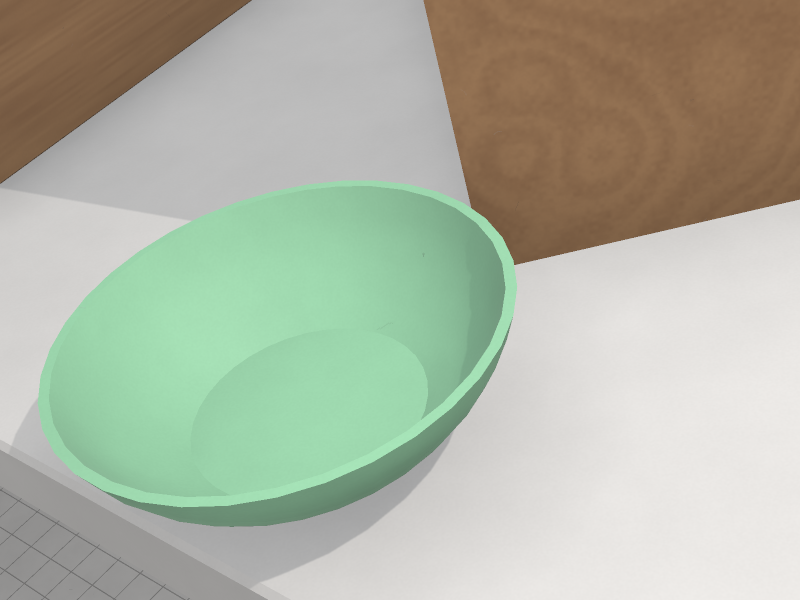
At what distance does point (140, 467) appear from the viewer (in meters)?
0.311

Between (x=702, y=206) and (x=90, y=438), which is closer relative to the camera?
(x=90, y=438)

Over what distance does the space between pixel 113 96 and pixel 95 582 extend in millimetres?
1184

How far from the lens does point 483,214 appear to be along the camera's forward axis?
1.165ft

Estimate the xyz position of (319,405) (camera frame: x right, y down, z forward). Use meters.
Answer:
(-0.023, 0.030, 0.330)

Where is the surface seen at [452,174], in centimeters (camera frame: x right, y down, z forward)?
(1.9, -4.5, 41.7)

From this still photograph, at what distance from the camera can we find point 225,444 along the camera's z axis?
32.7 cm

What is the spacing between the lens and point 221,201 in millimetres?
439

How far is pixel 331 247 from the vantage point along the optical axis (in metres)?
0.360

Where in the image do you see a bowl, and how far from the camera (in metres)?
[281,353], 0.353 metres

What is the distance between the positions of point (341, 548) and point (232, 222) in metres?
0.115

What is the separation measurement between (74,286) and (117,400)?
10.0 cm

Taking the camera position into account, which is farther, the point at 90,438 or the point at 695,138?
the point at 695,138

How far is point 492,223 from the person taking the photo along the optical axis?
357 mm

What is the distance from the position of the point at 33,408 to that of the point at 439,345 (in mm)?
132

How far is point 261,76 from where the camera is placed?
51.6cm

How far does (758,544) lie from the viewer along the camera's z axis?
0.265m

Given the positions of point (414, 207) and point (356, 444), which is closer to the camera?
point (356, 444)
